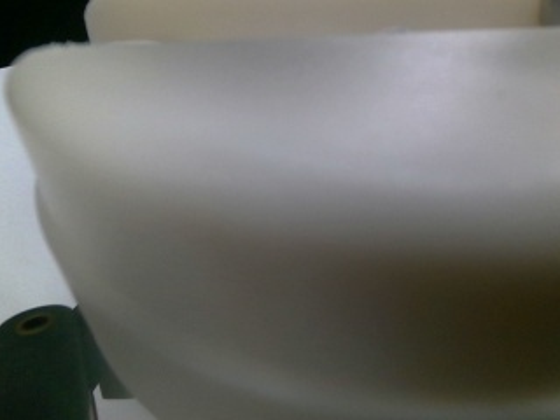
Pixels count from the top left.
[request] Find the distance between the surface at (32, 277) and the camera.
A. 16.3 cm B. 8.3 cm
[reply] A.
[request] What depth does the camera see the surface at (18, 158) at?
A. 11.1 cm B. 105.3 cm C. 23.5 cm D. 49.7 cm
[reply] C.
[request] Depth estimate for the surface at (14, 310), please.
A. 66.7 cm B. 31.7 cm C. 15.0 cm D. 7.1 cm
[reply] C.
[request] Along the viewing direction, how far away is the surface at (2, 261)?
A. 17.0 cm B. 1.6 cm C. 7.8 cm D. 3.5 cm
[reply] A.
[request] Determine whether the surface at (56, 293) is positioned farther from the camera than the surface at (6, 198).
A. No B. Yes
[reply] A.
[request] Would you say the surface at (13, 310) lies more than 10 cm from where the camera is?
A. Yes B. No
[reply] A.
